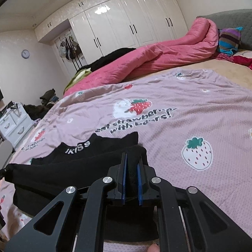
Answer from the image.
Depth-wise, the point at column 48, row 149 exceeds the point at column 170, row 130 by 5.3 inches.
The camera is separated from the point at column 141, row 91 by 20.2 inches.
Measured from the camera, the point at column 73, row 73 is 116.4 inches away.
The distance from the camera to the point at column 43, row 150 is 15.9 inches.
Looking through the camera, the point at column 156, row 105 is about 14.5 inches away.
The point at column 57, row 110 sits 26.1 inches from the camera.
